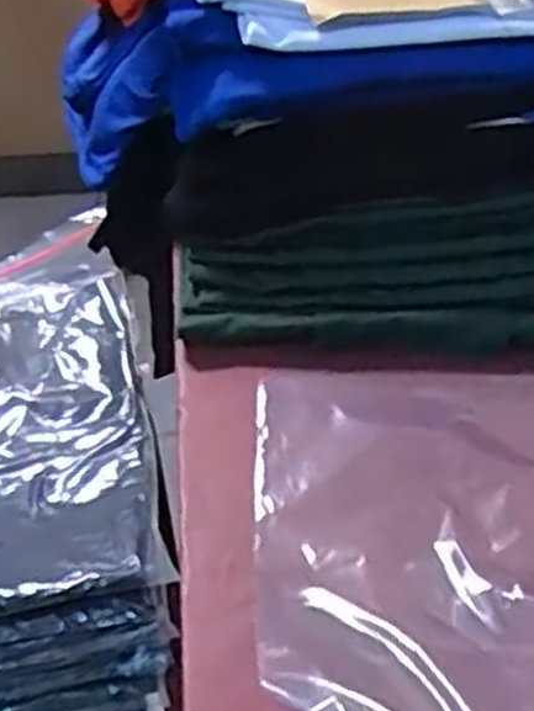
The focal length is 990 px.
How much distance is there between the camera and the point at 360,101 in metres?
0.635

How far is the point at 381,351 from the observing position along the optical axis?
64.9cm

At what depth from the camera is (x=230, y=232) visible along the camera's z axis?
662mm

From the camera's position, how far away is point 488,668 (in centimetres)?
50.4

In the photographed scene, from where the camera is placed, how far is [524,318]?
2.121 feet

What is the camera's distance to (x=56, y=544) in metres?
0.666

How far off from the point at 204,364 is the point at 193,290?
56mm

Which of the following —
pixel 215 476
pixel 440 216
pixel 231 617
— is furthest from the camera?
pixel 440 216

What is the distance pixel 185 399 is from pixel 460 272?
20.2 centimetres

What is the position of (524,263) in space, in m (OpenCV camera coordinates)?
(0.173, -0.062, 0.654)

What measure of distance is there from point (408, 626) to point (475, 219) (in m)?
0.278

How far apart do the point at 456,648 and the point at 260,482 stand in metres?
0.150

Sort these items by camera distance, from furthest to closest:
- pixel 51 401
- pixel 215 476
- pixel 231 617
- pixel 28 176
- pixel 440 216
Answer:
pixel 28 176 > pixel 51 401 > pixel 440 216 > pixel 215 476 > pixel 231 617

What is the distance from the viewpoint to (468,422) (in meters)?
0.622

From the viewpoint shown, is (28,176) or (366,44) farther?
(28,176)

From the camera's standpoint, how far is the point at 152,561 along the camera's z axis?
0.657 meters

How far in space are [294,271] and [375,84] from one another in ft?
0.444

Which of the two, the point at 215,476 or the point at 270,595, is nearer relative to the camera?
the point at 270,595

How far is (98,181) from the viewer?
2.503 ft

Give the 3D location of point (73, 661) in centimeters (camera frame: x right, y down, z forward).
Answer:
(-12.6, 20.0, 67.0)

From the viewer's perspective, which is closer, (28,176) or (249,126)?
(249,126)

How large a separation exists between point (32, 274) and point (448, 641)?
0.520m

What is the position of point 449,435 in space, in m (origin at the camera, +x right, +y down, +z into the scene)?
(0.114, 0.050, 0.617)
